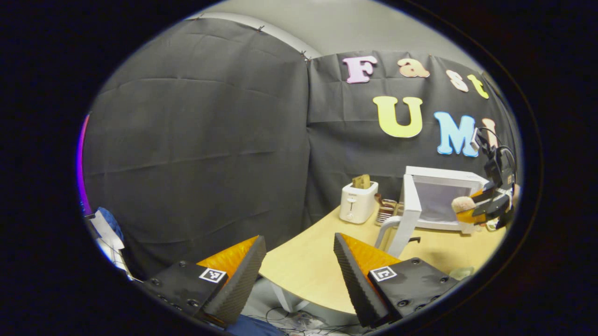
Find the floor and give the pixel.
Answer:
(299, 319)

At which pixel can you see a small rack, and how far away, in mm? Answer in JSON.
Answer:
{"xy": [387, 210], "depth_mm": 556}

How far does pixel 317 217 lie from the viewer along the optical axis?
3.870 feet

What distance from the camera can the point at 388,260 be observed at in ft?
0.248

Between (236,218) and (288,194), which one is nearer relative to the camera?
(236,218)

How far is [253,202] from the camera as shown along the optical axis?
0.758 m

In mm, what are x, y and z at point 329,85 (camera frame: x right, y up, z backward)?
(237, 786, -1010)

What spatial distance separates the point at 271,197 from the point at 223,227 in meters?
0.345

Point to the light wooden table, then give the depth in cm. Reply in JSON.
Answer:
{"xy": [317, 266], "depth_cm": 35.7}

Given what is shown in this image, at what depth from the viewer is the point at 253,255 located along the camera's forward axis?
99 mm

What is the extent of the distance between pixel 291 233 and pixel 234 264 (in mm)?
1030

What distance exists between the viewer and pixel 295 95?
933 millimetres

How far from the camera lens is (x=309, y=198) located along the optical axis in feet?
3.898

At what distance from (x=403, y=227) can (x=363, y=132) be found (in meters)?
0.878

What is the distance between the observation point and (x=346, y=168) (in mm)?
1035

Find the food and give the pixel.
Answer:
(462, 204)

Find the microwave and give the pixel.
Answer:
(444, 196)

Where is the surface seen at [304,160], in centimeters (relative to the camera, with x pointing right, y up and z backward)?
(3.1, 8.0, -105.6)

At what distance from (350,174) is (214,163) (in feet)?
2.847

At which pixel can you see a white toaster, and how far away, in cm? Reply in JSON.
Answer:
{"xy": [357, 201], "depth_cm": 59.6}

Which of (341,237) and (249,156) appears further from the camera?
(249,156)

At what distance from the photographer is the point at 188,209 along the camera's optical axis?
0.489m

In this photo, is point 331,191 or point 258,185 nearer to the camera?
point 258,185
